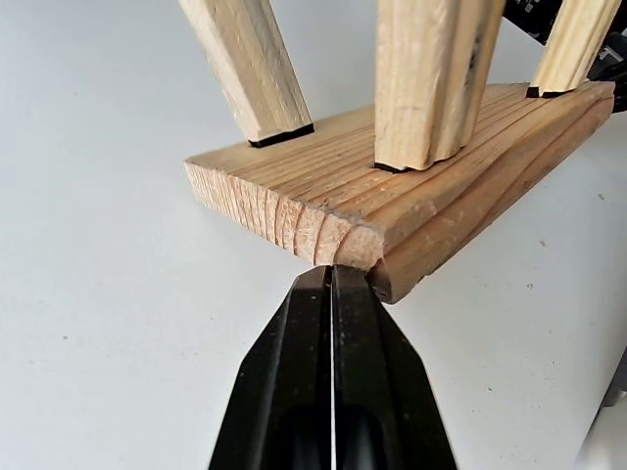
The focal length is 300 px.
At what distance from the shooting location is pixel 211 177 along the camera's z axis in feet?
0.464

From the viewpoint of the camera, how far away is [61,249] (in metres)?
0.131

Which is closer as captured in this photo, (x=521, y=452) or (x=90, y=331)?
(x=90, y=331)

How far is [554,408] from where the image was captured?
163mm

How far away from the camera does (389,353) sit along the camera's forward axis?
0.063m

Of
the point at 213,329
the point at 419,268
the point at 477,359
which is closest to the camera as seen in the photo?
the point at 419,268

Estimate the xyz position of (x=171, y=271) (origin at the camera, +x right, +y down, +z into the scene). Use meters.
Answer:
(-0.071, 0.008, 0.140)

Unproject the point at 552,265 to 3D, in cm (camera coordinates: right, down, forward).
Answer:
(16.9, 0.8, 22.1)

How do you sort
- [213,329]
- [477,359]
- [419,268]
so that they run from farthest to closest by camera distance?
[477,359] → [213,329] → [419,268]

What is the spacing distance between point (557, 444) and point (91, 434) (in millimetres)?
213

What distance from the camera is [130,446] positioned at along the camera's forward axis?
10.6cm

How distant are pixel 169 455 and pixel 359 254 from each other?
3.94 inches

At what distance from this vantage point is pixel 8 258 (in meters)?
0.123

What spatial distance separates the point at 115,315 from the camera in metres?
0.124

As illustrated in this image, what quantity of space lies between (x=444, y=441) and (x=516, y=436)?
13.8 centimetres

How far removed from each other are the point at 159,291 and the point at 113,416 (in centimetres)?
5.0

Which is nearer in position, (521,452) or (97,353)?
(97,353)

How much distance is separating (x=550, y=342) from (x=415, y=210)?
0.527 ft

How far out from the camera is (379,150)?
4.31 inches

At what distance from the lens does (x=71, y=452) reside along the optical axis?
0.327ft

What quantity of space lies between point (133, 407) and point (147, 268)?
58 millimetres

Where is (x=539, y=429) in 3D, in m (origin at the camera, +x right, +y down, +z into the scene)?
(0.112, 0.092, 0.155)

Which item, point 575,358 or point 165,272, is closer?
point 165,272
